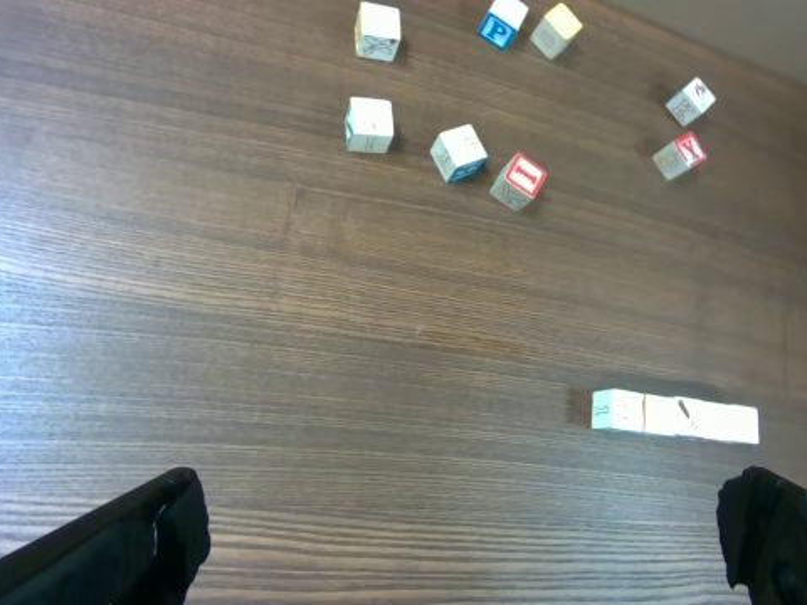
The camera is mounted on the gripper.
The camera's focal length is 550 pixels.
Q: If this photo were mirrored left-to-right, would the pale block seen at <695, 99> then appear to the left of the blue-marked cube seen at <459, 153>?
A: yes
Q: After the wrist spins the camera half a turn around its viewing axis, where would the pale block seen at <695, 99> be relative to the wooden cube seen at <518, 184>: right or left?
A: left
